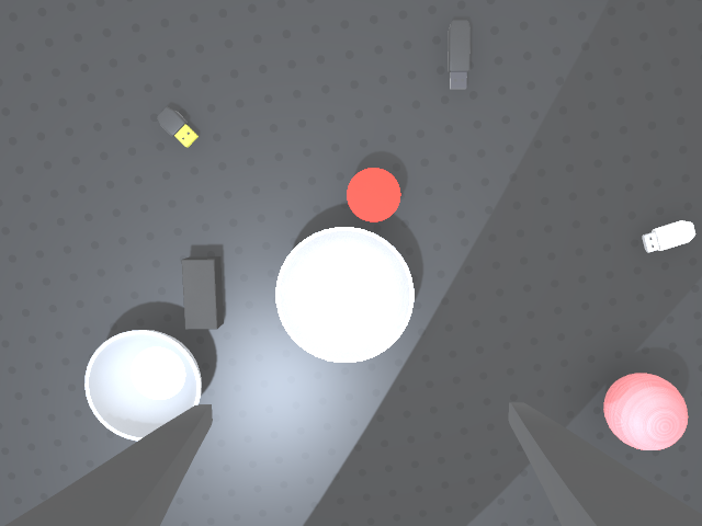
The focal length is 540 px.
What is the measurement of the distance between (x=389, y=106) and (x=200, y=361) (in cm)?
24.9

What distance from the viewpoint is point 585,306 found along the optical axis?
0.420 m

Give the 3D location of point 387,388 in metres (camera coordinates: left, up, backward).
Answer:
(-0.030, -0.101, -0.433)

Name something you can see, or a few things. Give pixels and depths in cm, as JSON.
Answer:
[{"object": "bowl", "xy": [344, 295], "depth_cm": 42.1}, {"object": "USB stick", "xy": [177, 126], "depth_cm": 40.2}, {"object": "cylinder", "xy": [373, 194], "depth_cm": 39.2}, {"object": "plug", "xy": [459, 54], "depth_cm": 39.1}, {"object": "block", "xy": [202, 293], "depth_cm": 40.8}, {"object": "ball", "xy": [645, 411], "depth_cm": 37.6}]

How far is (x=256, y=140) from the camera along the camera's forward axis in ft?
1.352

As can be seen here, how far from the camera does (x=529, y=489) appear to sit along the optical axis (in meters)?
0.441

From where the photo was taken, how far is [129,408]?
0.427m

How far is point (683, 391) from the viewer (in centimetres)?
42.7

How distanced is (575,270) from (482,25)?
0.654ft

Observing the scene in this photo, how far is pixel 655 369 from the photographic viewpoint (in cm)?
42.5

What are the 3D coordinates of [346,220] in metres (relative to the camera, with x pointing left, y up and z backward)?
(0.004, 0.033, -0.418)

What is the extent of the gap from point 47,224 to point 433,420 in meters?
0.341

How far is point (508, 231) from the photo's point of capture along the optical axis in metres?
0.415

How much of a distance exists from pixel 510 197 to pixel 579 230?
6.0 centimetres

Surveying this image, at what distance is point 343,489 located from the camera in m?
0.445

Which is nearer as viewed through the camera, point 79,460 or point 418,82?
point 418,82
